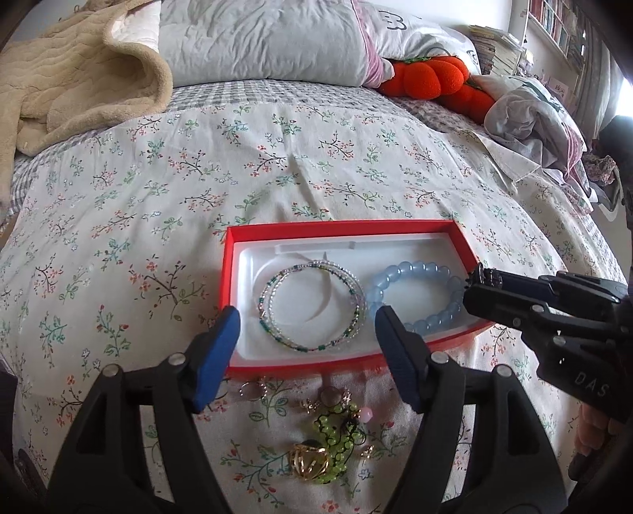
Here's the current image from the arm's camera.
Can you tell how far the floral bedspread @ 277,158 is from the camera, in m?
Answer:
Roughly 0.316 meters from the viewpoint.
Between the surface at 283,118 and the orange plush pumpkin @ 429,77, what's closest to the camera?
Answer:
the surface at 283,118
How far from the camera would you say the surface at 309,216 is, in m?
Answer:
Somewhere near 0.234 meters.
